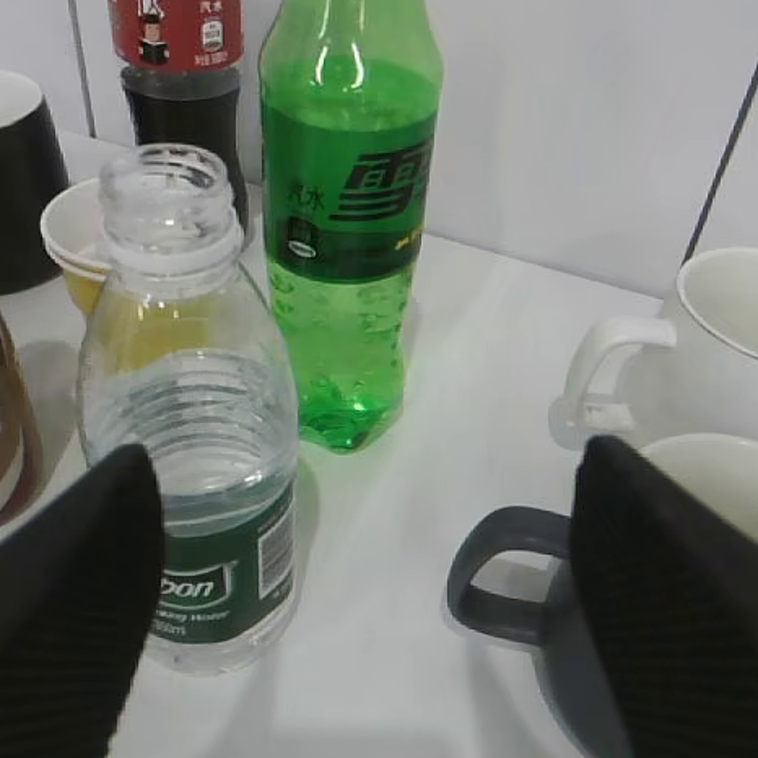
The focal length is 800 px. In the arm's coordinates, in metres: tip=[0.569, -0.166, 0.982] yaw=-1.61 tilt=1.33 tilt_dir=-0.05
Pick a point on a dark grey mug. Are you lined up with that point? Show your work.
Dark grey mug: pixel (566, 667)
Going straight down, the gripper lands: below the image
Error right in the image: about 0.062 m
Error up in the image: about 0.045 m
Image right, in the arm's axes = (cos(yaw), sin(yaw)) = (cos(-1.61), sin(-1.61)) = (-0.039, -0.999)
Image up, in the arm's axes = (-sin(yaw), cos(yaw)) = (0.999, -0.039)
Move = error right * image right + error up * image up = 0.062 * (-0.039, -0.999) + 0.045 * (0.999, -0.039) = (0.043, -0.064) m
New position = tip + move = (0.569, -0.166) + (0.043, -0.064) = (0.612, -0.230) m
Length of the move = sqrt(0.043^2 + (-0.064)^2) = 0.077 m
Lined up (within 0.02 m)? 0.077 >= 0.02, so no
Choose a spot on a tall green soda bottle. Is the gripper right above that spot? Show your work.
Tall green soda bottle: pixel (348, 205)
Going straight down, the gripper lands: below the image
Error right in the image: about -0.004 m
Error up in the image: about 0.153 m
Image right, in the arm's axes = (cos(yaw), sin(yaw)) = (cos(-1.61), sin(-1.61)) = (-0.039, -0.999)
Image up, in the arm's axes = (-sin(yaw), cos(yaw)) = (0.999, -0.039)
Move = error right * image right + error up * image up = -0.004 * (-0.039, -0.999) + 0.153 * (0.999, -0.039) = (0.153, -0.002) m
New position = tip + move = (0.569, -0.166) + (0.153, -0.002) = (0.722, -0.168) m
Length of the move = sqrt(0.153^2 + (-0.002)^2) = 0.153 m
Lined up (within 0.02 m)? 0.153 >= 0.02, so no
